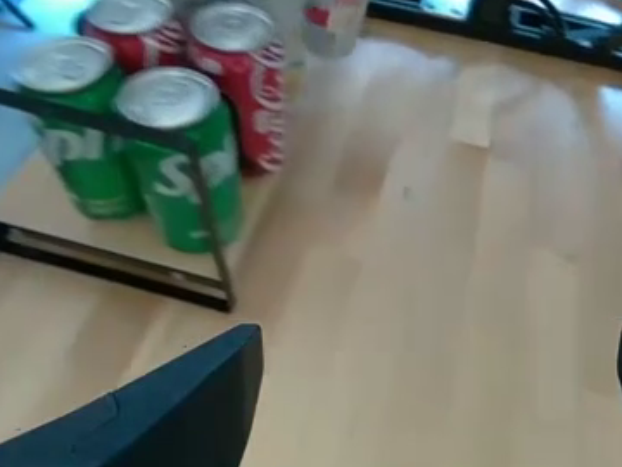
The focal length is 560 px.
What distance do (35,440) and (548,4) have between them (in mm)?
722

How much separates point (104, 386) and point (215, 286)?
4.06 inches

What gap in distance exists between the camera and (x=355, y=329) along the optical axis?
0.437 m

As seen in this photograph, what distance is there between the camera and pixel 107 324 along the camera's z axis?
443 millimetres

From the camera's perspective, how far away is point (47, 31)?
2138 millimetres

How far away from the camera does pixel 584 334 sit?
0.431 meters

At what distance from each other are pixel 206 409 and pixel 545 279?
1.441 ft

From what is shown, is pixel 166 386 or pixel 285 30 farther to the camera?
pixel 285 30

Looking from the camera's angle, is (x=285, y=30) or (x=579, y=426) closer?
(x=579, y=426)

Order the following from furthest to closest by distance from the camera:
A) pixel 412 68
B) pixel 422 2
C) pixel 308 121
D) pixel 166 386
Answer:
pixel 422 2 > pixel 412 68 > pixel 308 121 > pixel 166 386

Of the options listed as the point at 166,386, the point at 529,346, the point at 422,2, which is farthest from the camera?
the point at 422,2

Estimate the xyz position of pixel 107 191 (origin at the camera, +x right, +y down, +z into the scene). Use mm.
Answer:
(-139, -29, 409)

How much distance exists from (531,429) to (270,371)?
0.196m

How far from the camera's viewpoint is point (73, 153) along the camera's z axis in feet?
1.244

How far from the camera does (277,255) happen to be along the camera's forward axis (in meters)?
0.481

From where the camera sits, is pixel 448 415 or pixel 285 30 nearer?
pixel 448 415

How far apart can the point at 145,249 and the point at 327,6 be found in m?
0.255

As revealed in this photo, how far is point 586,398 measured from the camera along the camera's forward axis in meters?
0.398

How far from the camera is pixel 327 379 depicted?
0.413 m

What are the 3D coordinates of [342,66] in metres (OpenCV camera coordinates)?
(0.038, -0.188, 0.637)

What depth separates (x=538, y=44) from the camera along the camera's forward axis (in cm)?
65.5

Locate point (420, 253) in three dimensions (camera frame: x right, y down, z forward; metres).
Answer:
(0.096, 0.017, 0.482)

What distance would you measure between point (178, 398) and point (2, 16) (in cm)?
250.4
